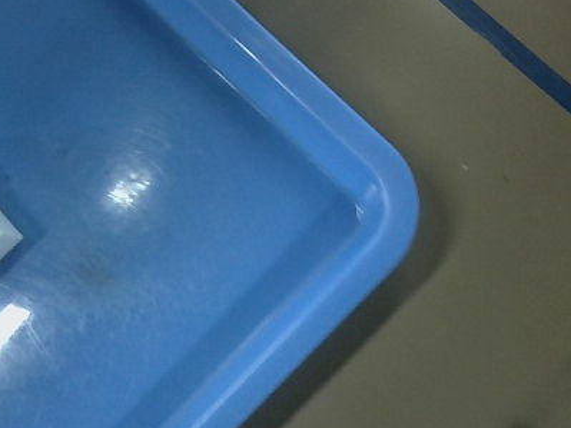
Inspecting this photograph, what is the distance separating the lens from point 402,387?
0.960ft

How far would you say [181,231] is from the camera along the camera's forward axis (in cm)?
31.7

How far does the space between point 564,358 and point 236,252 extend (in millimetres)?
154

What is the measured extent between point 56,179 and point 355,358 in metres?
0.169

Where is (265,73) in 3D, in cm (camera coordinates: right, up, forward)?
(-0.9, 6.1, 29.3)

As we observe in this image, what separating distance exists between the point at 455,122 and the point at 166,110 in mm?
137

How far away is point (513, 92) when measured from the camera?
0.304m

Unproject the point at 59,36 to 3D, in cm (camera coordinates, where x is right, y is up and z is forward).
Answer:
(-11.3, 8.8, 34.0)

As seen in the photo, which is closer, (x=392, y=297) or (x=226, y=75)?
(x=392, y=297)

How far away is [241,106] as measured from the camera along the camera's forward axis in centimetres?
32.1

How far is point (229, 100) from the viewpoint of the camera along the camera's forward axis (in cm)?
32.2

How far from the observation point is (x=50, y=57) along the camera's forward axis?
33.9cm

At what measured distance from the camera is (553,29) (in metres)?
0.306

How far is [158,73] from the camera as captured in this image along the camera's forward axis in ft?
1.081

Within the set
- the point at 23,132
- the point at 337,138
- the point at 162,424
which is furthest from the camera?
the point at 23,132

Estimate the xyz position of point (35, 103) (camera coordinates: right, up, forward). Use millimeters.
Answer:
(-124, 55, 337)

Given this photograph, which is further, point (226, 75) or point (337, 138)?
point (226, 75)

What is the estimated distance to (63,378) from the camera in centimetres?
31.6

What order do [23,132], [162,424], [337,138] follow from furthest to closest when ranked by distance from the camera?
[23,132] → [162,424] → [337,138]

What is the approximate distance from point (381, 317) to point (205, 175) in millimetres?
106

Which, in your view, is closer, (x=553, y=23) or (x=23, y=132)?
(x=553, y=23)

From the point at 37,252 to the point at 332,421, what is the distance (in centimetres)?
16.3

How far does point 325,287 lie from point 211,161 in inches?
3.44
